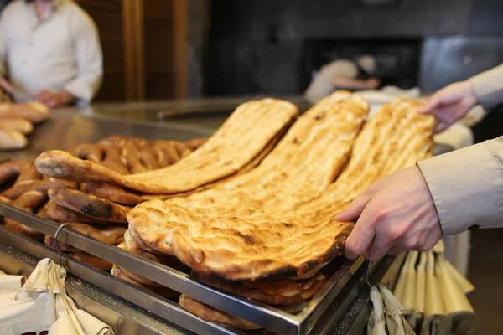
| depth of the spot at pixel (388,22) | 3.725 metres |
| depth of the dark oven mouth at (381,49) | 3.981 metres |
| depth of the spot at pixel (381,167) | 1.214 metres |
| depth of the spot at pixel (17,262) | 1.121 metres |
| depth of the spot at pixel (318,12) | 3.957 metres |
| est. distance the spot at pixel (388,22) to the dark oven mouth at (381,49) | 0.286 metres |
